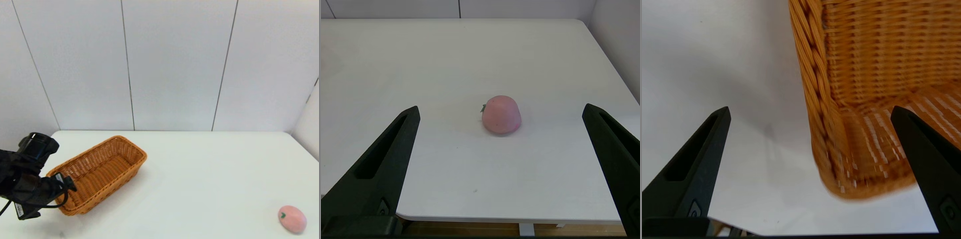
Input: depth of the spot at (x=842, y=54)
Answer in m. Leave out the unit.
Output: 0.183
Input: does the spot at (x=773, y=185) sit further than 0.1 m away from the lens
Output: Yes.
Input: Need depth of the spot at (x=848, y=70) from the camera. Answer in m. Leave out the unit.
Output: 0.190
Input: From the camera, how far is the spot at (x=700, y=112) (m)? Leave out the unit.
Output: 0.184
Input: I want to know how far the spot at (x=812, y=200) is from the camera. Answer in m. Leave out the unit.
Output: 0.254
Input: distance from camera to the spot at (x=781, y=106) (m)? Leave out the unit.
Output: 0.200
